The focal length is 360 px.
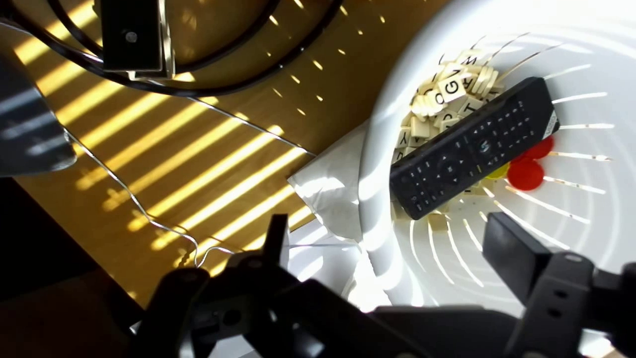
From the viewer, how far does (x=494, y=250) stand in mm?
150

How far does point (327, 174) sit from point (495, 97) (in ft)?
0.565

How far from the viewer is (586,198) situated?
1.057 feet

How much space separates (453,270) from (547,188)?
0.119 meters

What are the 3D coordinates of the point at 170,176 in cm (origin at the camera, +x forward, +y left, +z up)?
(33.9, 14.0, 0.5)

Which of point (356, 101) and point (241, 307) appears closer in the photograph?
point (241, 307)

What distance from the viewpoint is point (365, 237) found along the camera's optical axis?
0.216 m

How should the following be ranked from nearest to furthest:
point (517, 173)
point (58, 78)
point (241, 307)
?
point (241, 307), point (58, 78), point (517, 173)

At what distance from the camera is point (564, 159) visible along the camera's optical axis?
335 millimetres

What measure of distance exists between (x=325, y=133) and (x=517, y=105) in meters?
0.171

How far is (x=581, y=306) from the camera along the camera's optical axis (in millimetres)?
88

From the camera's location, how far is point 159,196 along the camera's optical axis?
342 mm

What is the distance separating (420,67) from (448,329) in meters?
0.145

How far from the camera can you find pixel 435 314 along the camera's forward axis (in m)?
0.094

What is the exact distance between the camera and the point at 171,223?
13.79 inches

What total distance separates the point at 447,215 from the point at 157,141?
0.285 meters

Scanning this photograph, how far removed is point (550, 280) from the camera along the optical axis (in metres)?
0.098

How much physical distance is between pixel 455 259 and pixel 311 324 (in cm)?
30.1

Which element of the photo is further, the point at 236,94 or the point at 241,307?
the point at 236,94

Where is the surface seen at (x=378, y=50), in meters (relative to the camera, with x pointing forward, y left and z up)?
(0.342, -0.054, 0.123)

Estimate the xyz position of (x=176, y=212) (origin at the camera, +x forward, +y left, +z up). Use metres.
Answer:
(0.348, 0.138, -0.029)

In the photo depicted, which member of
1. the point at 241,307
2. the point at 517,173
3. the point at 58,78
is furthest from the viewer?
the point at 517,173
